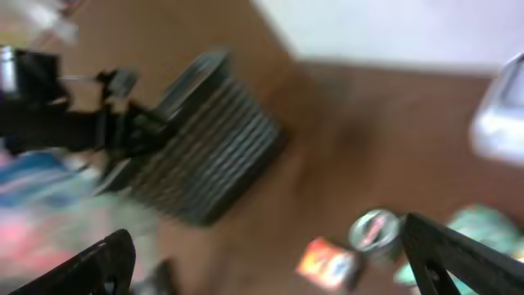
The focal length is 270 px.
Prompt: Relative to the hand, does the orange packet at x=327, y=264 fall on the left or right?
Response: Right.

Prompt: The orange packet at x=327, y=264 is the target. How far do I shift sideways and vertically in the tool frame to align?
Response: Right by 0.097 meters; down by 0.242 meters.

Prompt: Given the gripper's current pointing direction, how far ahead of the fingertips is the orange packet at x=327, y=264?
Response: 0.206 meters.

